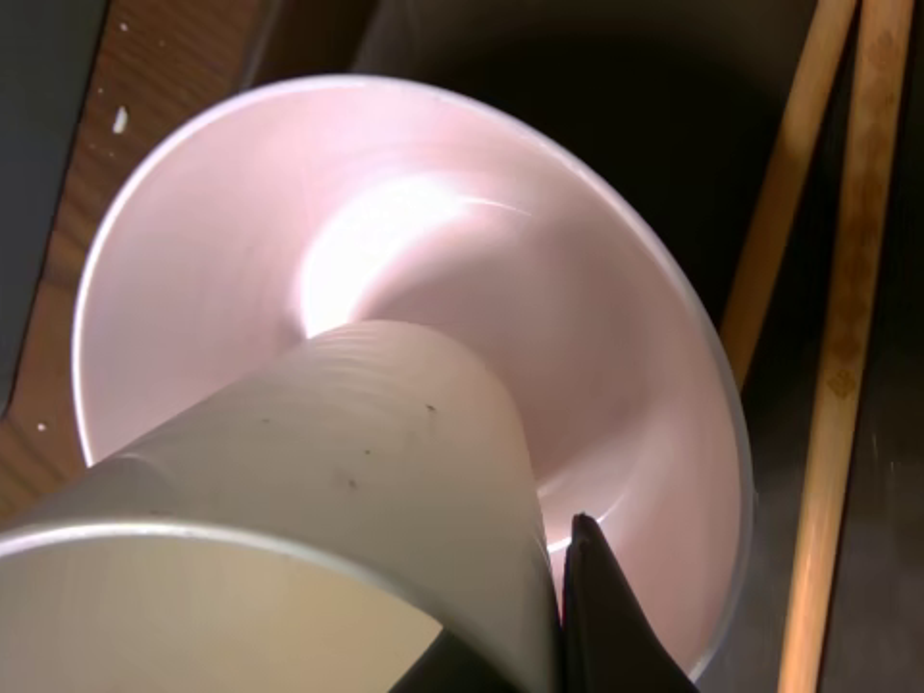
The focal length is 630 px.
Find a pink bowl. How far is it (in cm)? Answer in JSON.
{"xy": [351, 201], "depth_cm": 12.5}
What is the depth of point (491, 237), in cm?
12.7
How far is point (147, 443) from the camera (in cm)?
7.3
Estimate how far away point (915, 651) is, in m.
0.13
